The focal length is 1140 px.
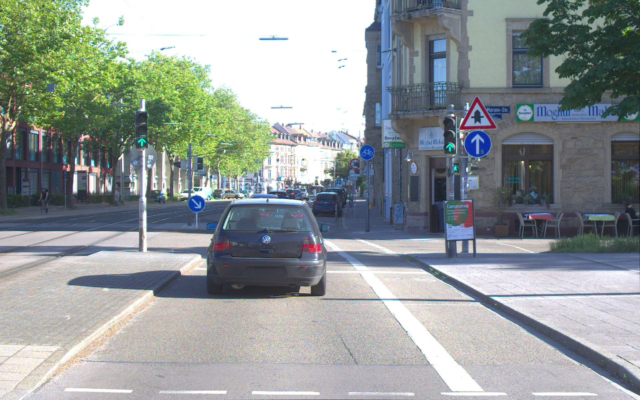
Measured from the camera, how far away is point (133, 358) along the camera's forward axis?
10383 mm

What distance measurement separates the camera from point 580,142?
39.6 m

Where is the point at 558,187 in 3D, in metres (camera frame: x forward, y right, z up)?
(40.15, 8.45, 0.28)

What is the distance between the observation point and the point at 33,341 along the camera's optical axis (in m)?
10.7

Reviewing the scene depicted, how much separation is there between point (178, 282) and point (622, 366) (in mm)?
9311

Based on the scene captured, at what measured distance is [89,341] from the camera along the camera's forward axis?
1084 centimetres

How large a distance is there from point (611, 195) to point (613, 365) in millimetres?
30747

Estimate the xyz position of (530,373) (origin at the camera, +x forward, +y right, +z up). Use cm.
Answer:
(985, 183, -152)

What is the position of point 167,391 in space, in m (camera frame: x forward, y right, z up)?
(8.82, -1.16, -1.50)

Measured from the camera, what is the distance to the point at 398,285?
19.0 metres

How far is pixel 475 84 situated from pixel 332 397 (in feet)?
106

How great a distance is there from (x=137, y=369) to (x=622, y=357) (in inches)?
170

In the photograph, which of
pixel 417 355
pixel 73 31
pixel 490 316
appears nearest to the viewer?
pixel 417 355

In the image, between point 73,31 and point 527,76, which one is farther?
point 73,31

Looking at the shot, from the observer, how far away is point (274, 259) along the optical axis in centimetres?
1531

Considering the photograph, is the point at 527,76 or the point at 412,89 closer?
the point at 527,76

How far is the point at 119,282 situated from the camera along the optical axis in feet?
57.1

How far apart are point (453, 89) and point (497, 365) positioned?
31.6m

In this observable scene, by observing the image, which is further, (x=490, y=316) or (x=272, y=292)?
(x=272, y=292)

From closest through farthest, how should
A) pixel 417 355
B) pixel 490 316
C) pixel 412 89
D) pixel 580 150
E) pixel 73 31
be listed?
1. pixel 417 355
2. pixel 490 316
3. pixel 580 150
4. pixel 412 89
5. pixel 73 31

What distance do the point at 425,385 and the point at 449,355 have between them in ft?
5.26

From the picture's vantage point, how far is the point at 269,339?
1180 centimetres

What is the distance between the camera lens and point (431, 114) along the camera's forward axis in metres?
40.0
